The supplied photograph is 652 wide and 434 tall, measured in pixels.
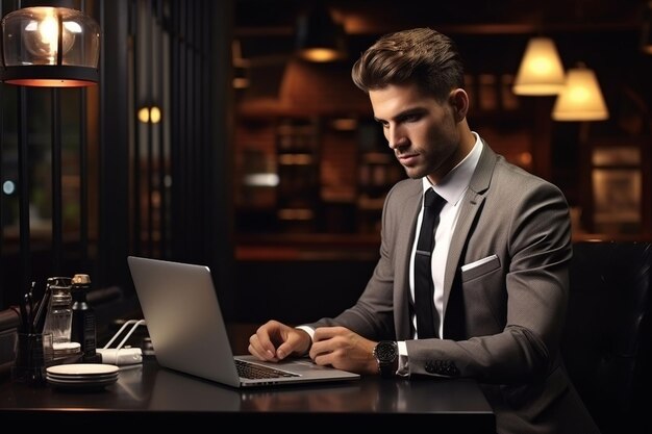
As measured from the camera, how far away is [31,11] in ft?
7.48

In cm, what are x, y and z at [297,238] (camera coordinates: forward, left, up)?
(1156, 32, -25)

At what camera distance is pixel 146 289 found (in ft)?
7.39

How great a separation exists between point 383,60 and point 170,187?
2.62 metres

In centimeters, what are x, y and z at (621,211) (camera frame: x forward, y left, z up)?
(1187, -343, 6)

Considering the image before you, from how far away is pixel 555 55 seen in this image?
773 cm

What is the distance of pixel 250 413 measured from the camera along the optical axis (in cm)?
179

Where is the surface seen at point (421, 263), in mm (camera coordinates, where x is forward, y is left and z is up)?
(2492, -233, -114)

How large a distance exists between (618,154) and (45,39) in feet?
34.2

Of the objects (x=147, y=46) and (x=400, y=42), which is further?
(x=147, y=46)

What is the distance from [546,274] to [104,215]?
1.84 meters

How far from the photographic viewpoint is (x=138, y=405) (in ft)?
6.15

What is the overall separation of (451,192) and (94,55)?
0.91 m

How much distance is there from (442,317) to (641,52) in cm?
984

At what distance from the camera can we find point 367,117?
40.9 ft

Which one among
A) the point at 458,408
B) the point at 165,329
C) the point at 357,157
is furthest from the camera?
the point at 357,157

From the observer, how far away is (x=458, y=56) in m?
2.46

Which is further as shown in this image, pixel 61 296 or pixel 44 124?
pixel 44 124

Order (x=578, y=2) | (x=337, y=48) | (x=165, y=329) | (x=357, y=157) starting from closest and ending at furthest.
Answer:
1. (x=165, y=329)
2. (x=337, y=48)
3. (x=578, y=2)
4. (x=357, y=157)

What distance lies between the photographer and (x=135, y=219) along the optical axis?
403 centimetres

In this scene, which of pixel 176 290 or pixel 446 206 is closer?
pixel 176 290

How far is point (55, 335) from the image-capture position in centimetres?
234

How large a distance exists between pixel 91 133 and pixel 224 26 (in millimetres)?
2221
